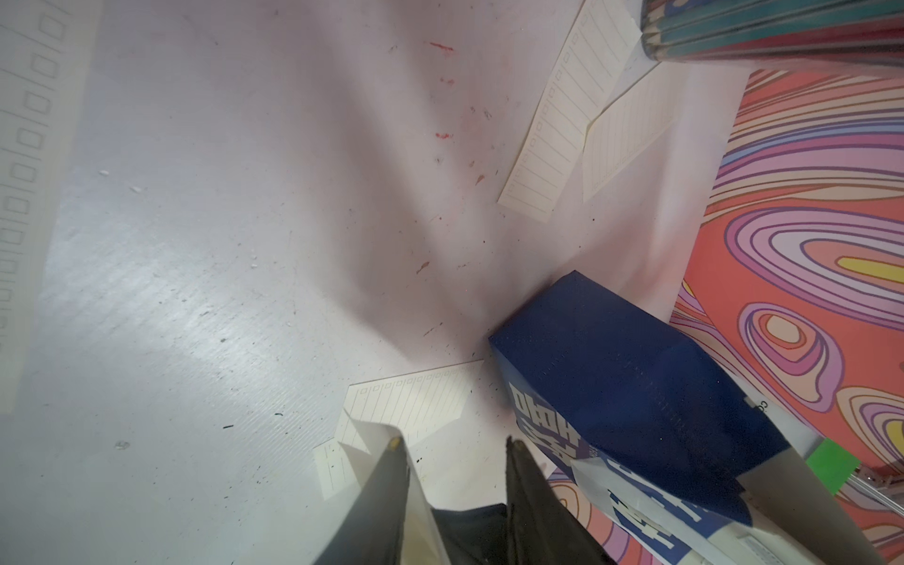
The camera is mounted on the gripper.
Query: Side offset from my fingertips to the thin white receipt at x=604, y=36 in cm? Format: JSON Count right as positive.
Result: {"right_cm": 10}
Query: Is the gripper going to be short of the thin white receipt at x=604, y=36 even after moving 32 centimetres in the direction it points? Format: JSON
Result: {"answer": false}
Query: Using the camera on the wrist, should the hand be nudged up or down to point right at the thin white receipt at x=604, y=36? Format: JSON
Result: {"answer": "up"}
